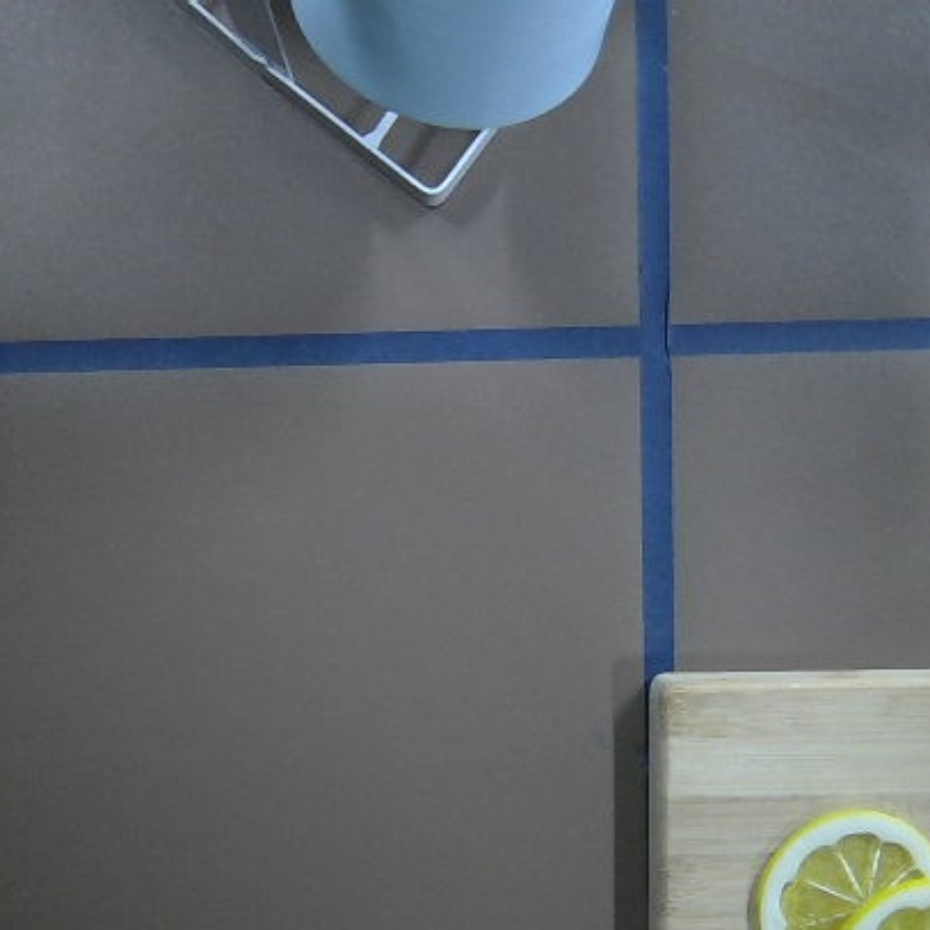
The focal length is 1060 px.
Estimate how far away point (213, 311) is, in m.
0.337
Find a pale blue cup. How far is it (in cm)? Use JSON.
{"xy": [444, 62], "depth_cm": 22.6}
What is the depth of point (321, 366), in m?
0.338
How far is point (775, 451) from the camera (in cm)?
33.8
